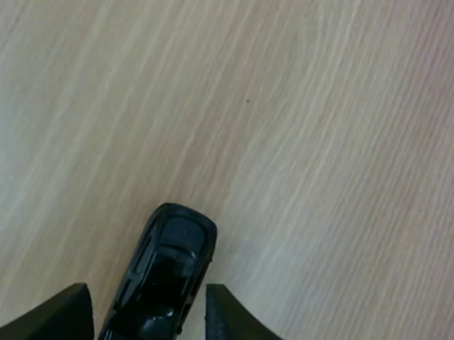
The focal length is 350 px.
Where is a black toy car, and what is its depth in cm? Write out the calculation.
Pixel: (160, 284)
Edges: (124, 278), (190, 306)
Size in the image = sqrt((190 - 124)^2 + (306 - 278)^2) = 72 px
Physical size: about 2.6 cm
Distance = focal length * physical size / size in the image = 350 * 2.6 / 72 = 12.6 cm
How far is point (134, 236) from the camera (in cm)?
14.5
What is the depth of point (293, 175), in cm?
15.4
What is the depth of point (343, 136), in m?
0.16
